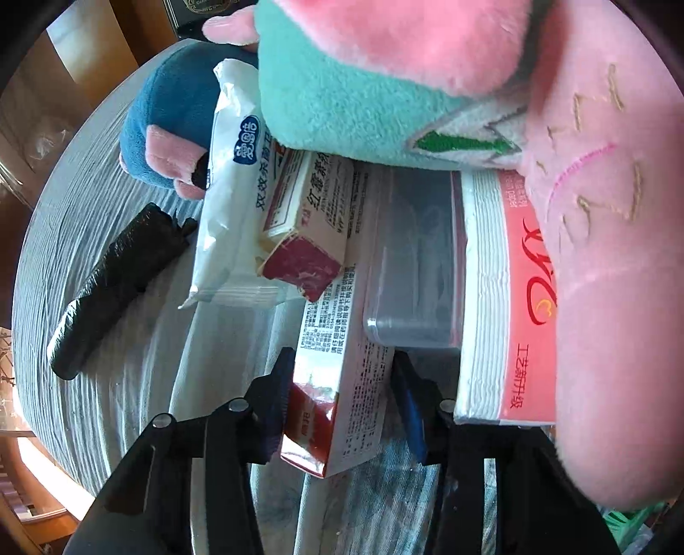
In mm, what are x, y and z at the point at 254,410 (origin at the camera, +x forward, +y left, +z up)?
(75, 28, -39)

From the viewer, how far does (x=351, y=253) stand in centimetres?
10.1

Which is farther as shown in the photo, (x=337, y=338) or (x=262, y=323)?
(x=262, y=323)

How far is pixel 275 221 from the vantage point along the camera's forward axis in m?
0.084

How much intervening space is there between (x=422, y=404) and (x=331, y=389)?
32 millimetres

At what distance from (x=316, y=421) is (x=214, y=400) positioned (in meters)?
0.068

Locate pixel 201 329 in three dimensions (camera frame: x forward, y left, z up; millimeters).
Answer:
(128, 76, -22)

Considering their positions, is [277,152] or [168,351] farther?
[168,351]

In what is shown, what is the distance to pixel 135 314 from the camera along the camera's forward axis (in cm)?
13.3

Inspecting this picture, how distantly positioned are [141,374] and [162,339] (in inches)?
1.18

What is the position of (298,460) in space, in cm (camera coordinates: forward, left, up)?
(8.6, 1.7, -6.7)

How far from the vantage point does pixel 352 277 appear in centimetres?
9.8

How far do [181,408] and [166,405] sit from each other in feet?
0.039

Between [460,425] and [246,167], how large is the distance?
10.9 cm

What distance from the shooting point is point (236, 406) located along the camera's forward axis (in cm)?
7.4

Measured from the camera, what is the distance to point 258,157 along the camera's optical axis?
8.4 centimetres

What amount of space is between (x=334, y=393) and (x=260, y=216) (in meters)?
0.067

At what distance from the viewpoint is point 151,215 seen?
12.9 cm

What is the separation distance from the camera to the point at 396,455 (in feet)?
0.370

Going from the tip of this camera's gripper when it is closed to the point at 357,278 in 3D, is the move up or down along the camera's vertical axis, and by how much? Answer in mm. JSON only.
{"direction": "up", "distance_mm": 39}

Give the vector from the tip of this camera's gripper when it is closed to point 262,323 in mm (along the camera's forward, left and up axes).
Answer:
(4, 42, 17)

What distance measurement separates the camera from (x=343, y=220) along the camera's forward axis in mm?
99

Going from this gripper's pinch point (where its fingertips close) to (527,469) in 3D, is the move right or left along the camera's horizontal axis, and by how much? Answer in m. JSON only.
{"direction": "right", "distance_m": 0.049}

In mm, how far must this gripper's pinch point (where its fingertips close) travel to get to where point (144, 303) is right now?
130

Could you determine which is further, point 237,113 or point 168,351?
point 168,351
